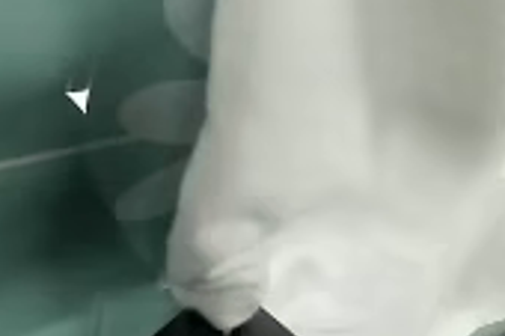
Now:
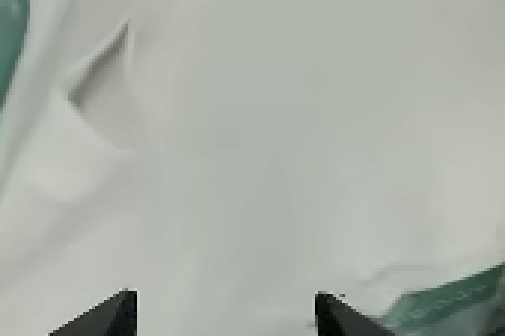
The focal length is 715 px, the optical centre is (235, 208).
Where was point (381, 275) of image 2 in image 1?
out of view
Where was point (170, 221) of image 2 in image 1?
[427, 25]
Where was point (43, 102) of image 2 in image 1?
out of view
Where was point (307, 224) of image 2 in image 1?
out of view
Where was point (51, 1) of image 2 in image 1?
out of view
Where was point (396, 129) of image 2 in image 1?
out of view
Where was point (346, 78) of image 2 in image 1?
out of view
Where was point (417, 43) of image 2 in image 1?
out of view
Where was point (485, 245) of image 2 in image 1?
out of view
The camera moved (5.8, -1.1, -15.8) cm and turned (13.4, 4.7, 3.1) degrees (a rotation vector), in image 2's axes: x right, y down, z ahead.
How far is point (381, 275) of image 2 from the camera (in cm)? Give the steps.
Same point in image 1: out of view, so can't triangulate
Estimated depth ≈ 48.9 cm
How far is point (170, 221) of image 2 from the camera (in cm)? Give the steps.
Same point in image 1: (427, 25)
Lens distortion: small
Without the rotation = (427, 25) rotated by (-13.4, -4.7, -3.1) degrees = (355, 190)
Parallax in x = 355 - 170 = 185 px
Pixels from centre = 355 - 235 = 120 px
Depth = (focal length · move right - pixels from centre · move ahead) / parallax = (715 · 5.8 - 120 · (-15.8)) / 185 = (4147 - (-1896)) / 185 = 6043 / 185 = 32.7 cm
